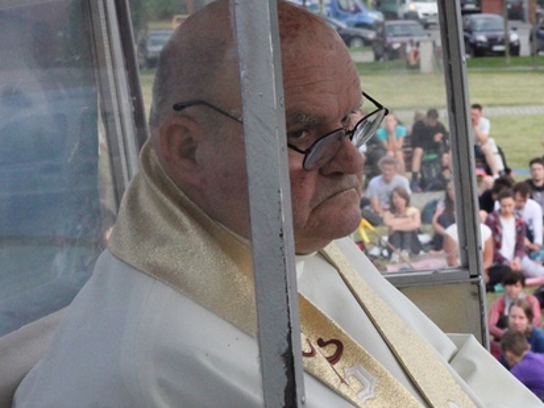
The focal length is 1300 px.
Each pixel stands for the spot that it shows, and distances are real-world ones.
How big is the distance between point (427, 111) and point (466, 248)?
0.38 meters

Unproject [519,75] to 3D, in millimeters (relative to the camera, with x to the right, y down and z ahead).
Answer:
(5686, -2952, 29596)

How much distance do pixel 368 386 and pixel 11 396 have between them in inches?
23.4

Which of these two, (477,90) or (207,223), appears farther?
(477,90)

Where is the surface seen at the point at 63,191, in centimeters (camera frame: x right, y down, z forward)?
(-41, -2, 257)

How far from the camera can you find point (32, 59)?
255cm

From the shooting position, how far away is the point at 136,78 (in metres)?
2.75

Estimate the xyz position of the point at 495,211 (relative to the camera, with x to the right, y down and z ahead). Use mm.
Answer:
(1990, 65, 11472)

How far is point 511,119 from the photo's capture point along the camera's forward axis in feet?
74.7

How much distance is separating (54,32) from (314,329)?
0.91 metres

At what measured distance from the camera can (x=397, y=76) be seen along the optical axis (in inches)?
132

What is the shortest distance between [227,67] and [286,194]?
7.4 inches

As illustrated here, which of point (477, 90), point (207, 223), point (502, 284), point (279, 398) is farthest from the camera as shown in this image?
point (477, 90)

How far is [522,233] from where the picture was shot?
11.7 meters

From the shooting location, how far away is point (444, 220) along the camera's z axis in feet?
11.0

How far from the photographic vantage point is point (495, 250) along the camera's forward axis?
11264 mm

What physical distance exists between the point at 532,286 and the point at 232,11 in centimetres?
1002

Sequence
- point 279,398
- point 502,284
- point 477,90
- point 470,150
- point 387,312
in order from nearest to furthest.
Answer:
1. point 279,398
2. point 387,312
3. point 470,150
4. point 502,284
5. point 477,90

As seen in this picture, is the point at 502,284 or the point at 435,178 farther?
the point at 502,284

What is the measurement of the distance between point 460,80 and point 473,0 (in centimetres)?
2949

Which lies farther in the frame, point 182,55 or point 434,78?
point 434,78

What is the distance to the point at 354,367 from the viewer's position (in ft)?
7.26

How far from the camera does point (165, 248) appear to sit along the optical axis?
6.60ft
